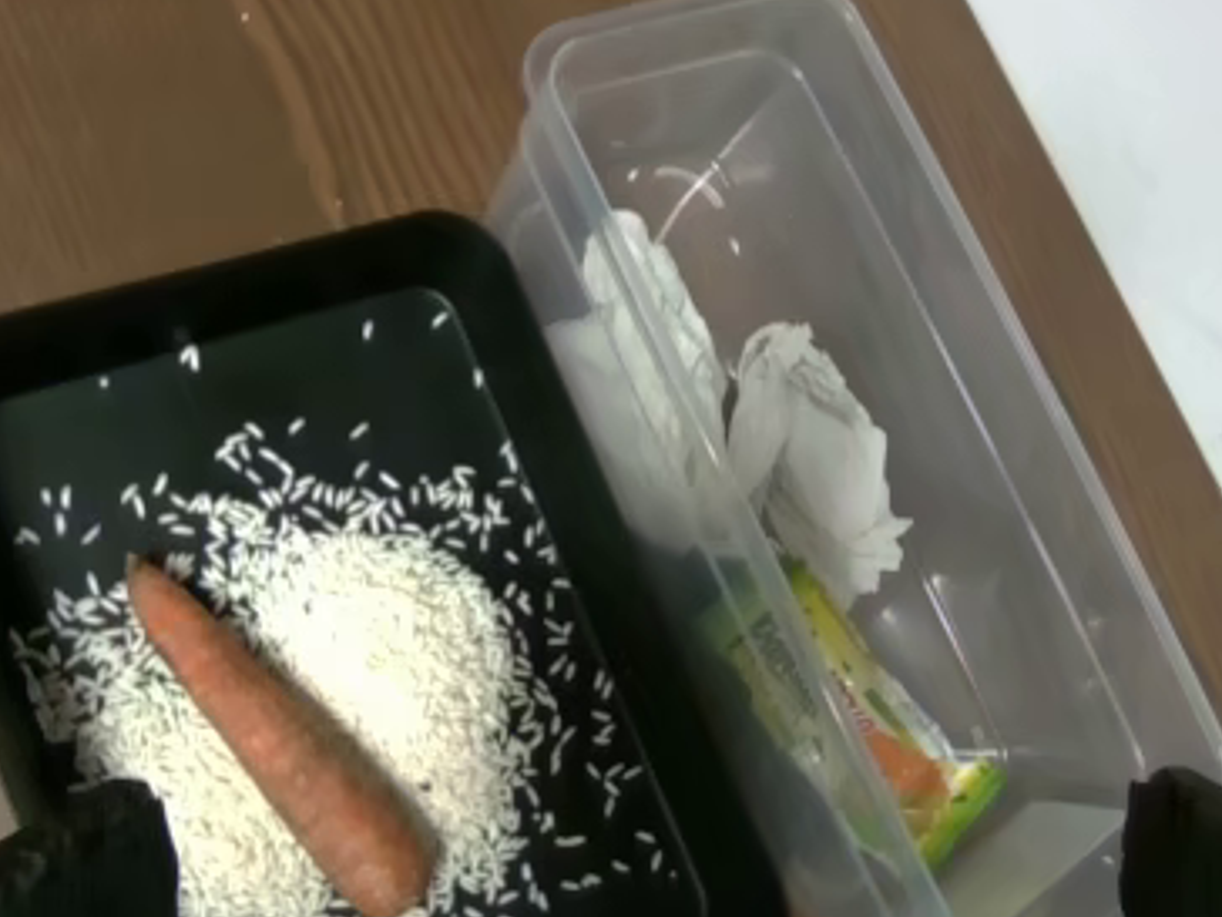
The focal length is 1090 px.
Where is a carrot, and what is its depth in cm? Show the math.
Position in the image: (283, 740)
Edge pixels: (154, 561), (419, 904)
Span in the image = √((419 - 154)² + (904 - 561)²) = 433 px
Actual span ≈ 12.8 cm
Depth = focal length · actual span / span in the image = 1090 · 12.8 / 433 = 32.2 cm
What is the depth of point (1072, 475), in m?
0.373
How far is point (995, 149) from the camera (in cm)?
53.5
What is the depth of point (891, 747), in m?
0.406
